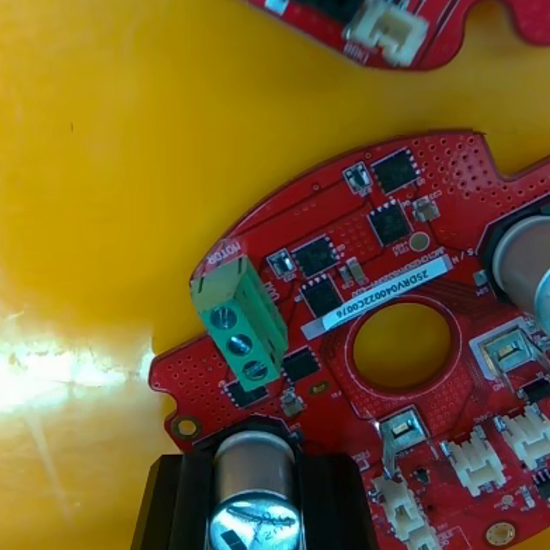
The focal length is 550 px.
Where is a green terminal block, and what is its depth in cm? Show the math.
Location: (242, 316)
Opposite edges: (214, 270), (274, 379)
Size in the image = √((274 − 214)² + (379 − 270)²) = 124 px
Actual size ≈ 2.0 cm
Depth = focal length × actual size / size in the image = 550 × 2.0 / 124 = 8.9 cm
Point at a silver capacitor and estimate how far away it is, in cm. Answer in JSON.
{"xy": [257, 498], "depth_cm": 9.0}
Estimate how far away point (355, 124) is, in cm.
8.9
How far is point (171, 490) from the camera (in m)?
0.094
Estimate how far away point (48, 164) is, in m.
0.087
